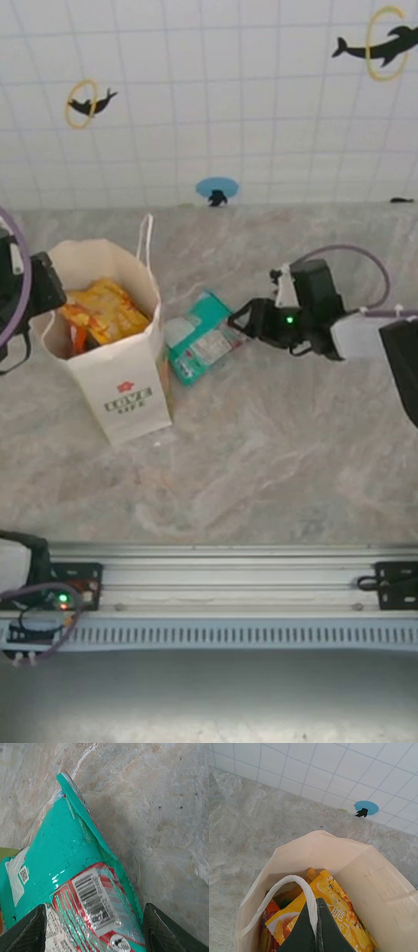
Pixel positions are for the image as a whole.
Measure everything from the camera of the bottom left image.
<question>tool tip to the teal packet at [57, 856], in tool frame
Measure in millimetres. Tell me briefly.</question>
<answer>Head 25 millimeters to the left, 16 millimeters up and 33 millimeters forward.</answer>
